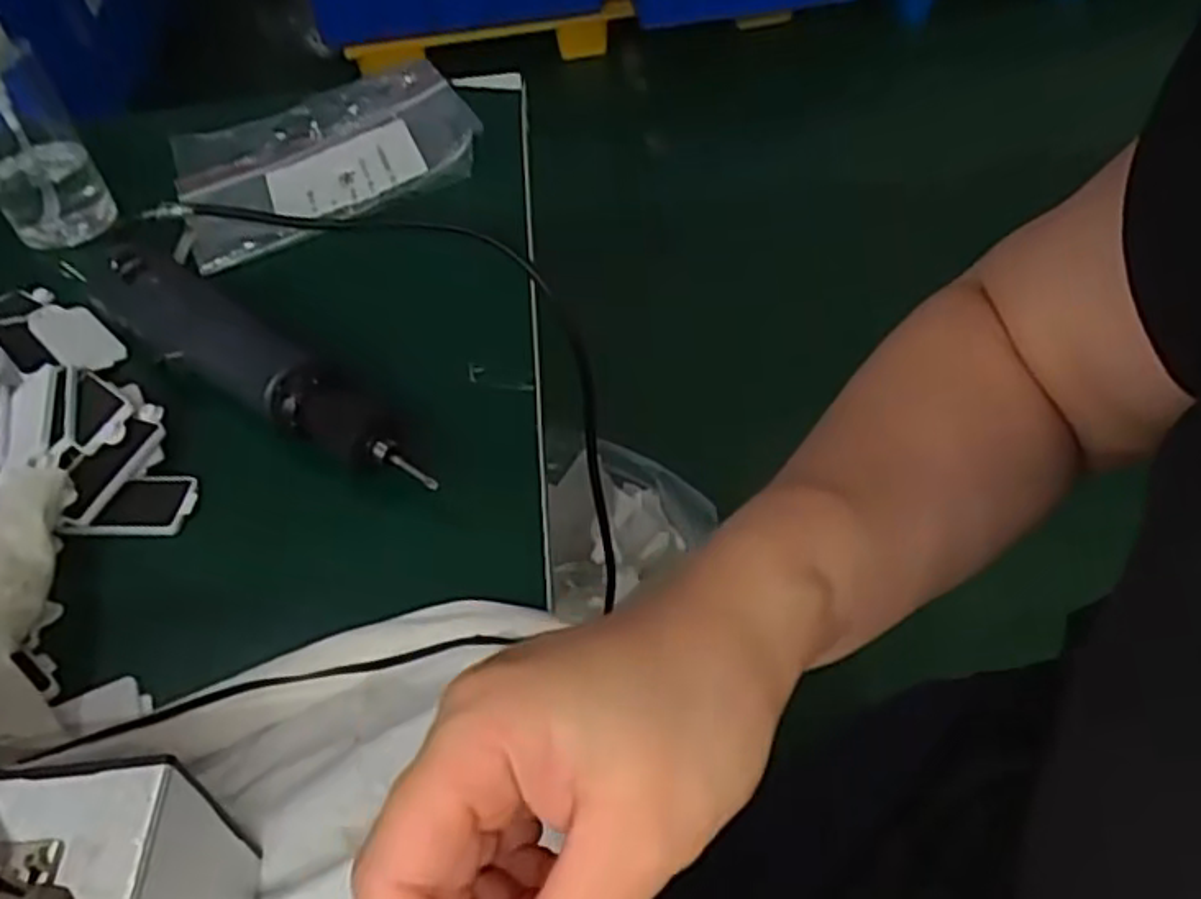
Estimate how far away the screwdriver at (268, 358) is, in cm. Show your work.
Edges: (86, 251), (439, 488)
Actual size across the line of sight ≈ 21.6 cm
Apparent size = √((439 − 86)² + (488 − 251)²) = 425 px
Focal length ≈ 920 px
Depth = focal length × actual size ÷ apparent size = 920 × 21.6 ÷ 425 = 46.8 cm
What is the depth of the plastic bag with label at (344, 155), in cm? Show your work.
Edges: (187, 219), (481, 129)
Actual size across the line of sight ≈ 21.0 cm
Apparent size = √((481 − 187)² + (219 − 129)²) = 307 px
Depth = focal length × actual size ÷ apparent size = 920 × 21.0 ÷ 307 = 62.9 cm
